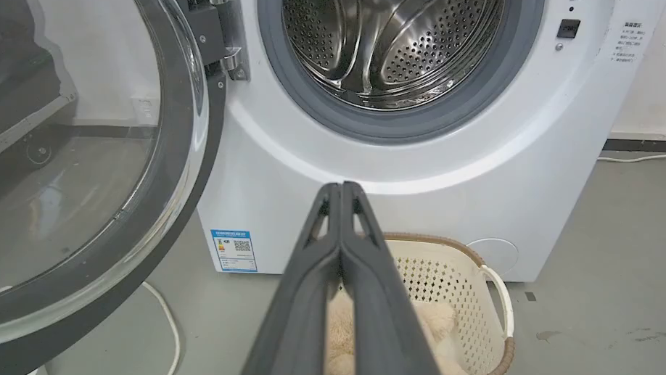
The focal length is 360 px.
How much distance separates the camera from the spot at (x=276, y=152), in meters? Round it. ~0.52 m
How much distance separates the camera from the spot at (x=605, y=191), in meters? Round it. ~0.91 m
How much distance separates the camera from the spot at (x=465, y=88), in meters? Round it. ~0.47 m
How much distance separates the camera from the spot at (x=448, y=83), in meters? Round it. ~0.50 m
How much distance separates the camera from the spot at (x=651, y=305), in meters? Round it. ~0.64 m
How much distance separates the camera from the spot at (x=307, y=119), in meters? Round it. ~0.50 m
